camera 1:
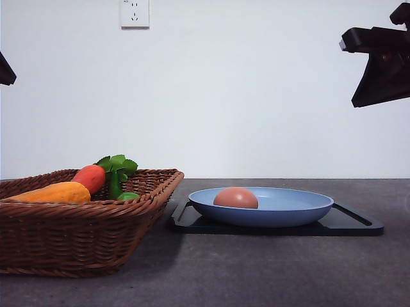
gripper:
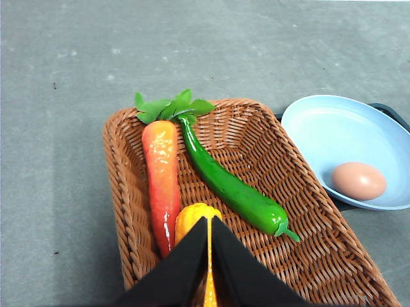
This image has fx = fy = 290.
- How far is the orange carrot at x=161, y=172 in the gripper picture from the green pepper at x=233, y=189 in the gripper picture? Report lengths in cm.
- 7.8 cm
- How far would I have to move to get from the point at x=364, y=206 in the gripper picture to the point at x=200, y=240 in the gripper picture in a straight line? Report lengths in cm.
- 29.1 cm
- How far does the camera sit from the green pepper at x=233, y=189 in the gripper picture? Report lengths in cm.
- 30.6 cm
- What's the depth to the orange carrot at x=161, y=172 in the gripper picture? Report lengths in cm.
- 28.8 cm
